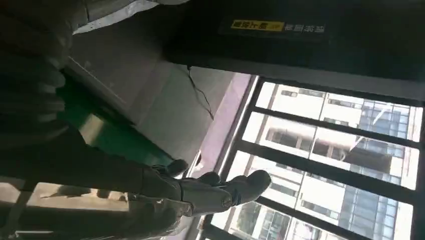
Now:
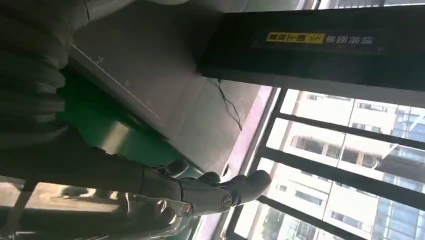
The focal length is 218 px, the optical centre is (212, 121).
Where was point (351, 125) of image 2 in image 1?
[322, 119]
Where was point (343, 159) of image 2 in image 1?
[314, 151]
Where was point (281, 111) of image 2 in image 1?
[256, 105]
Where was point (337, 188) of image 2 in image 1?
[308, 179]
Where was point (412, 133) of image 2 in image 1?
[375, 127]
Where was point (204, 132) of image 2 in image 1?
[173, 119]
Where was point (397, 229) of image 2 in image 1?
[360, 215]
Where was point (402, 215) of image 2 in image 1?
[365, 202]
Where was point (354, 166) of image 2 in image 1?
[325, 158]
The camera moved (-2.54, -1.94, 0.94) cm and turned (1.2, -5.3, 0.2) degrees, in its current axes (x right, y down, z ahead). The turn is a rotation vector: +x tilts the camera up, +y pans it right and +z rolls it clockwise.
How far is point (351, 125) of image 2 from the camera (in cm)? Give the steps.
Same point in image 1: (322, 119)
Lens distortion: small
Without the rotation = (322, 119) rotated by (-1.2, 5.3, -0.2) degrees = (349, 123)
Parallax in x = 349 - 351 = -2 px, too small to triangulate
Depth by eye ≈ 258.9 cm
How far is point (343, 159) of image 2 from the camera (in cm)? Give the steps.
Same point in image 1: (314, 151)
Lens distortion: small
Without the rotation = (314, 151) rotated by (-1.2, 5.3, -0.2) degrees = (340, 157)
Parallax in x = 340 - 343 = -3 px, too small to triangulate
Depth by eye ≈ 248.9 cm
